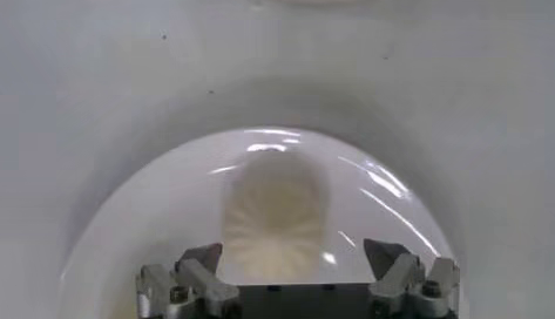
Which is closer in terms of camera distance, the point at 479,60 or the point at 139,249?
the point at 139,249

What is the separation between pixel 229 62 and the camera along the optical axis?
33.6 cm

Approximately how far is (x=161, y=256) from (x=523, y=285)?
319 millimetres

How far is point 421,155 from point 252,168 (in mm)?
152

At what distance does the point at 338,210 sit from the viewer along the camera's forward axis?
1.059 feet

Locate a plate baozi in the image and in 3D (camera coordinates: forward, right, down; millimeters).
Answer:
(276, 224), at (317, -1, 54)

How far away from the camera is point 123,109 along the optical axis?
0.33 metres

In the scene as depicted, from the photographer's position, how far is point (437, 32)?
35.3cm

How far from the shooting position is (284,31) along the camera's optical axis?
13.48 inches

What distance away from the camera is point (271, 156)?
1.024 ft

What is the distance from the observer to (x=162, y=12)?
13.21 inches

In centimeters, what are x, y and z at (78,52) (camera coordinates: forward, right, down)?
(32.7, -16.7, -9.0)

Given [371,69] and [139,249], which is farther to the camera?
[371,69]

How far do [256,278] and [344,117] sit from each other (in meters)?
0.16

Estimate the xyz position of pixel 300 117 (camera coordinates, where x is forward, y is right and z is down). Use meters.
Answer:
(0.337, 0.020, -0.036)

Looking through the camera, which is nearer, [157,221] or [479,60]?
[157,221]

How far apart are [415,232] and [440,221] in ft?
0.12

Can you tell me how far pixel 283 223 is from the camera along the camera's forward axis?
0.32m
